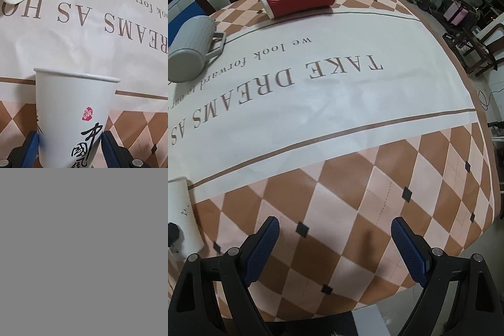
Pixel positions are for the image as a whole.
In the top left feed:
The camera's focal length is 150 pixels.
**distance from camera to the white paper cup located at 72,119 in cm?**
About 9.7 cm.

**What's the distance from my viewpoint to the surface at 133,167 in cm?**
About 6.9 cm.

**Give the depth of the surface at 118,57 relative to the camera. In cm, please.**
About 18.3 cm.

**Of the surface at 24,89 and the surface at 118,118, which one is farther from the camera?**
The surface at 118,118.

